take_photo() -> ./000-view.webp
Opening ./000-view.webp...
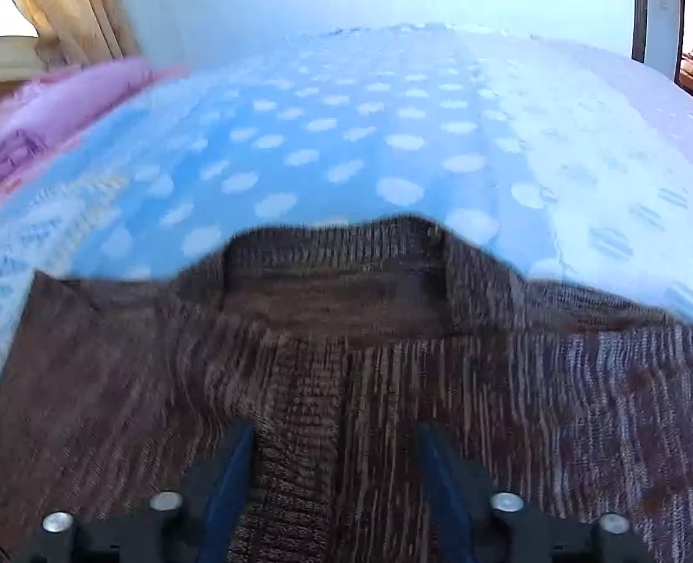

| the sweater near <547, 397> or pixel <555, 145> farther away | pixel <555, 145> |
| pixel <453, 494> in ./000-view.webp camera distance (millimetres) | 75 |
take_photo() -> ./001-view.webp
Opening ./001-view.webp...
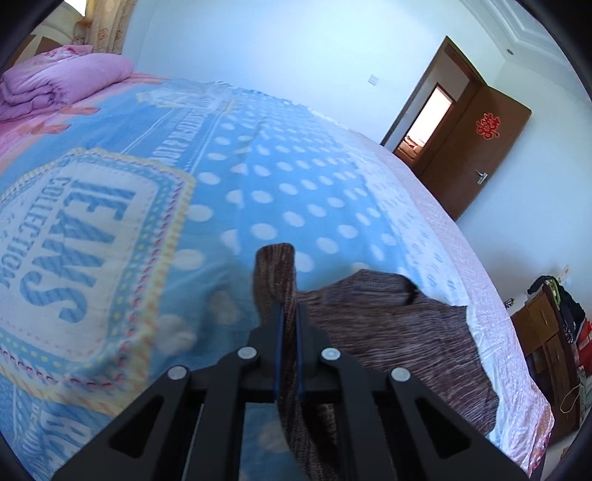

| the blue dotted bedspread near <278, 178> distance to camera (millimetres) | 366 |
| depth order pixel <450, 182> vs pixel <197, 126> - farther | pixel <450, 182> |
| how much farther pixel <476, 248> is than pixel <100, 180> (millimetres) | 1488 |
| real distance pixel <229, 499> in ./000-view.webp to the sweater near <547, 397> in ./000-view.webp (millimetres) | 105 |
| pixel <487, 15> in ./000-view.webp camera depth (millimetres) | 1395 |
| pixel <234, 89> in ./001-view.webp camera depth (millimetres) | 794 |
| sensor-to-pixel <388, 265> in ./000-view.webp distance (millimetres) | 173 |
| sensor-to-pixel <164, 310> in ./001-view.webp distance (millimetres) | 156 |
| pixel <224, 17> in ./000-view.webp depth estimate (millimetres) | 1586 |
